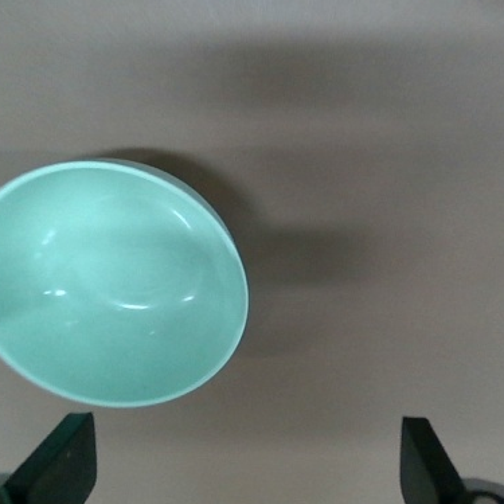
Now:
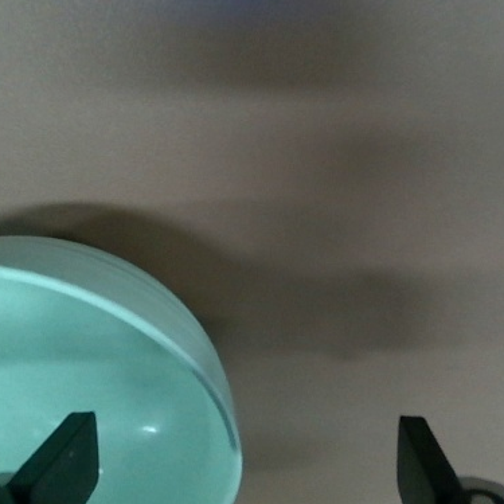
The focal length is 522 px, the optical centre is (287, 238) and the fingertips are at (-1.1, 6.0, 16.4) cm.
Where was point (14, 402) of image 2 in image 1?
[101, 277]
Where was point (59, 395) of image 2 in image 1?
[132, 274]
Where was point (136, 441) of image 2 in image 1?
[177, 310]
